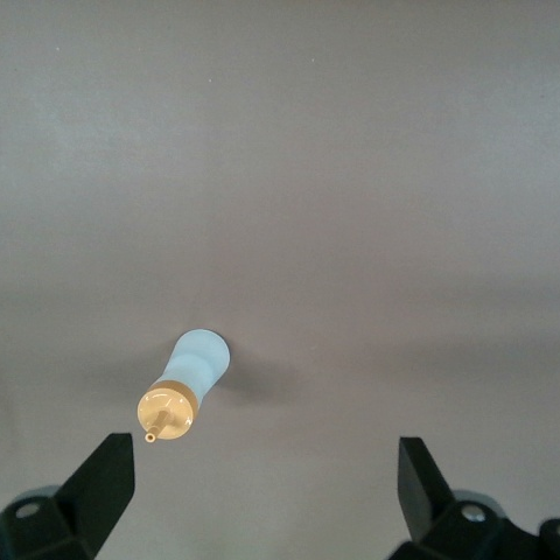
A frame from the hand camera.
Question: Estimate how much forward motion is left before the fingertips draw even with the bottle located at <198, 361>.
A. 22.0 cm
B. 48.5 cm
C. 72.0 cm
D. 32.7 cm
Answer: D

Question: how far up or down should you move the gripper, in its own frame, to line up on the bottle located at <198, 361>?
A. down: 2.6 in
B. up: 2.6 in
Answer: A

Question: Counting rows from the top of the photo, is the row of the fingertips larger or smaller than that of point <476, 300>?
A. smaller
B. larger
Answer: B

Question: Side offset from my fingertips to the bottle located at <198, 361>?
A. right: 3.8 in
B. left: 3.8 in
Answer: B

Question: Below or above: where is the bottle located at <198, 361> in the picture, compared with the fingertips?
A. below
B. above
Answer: B

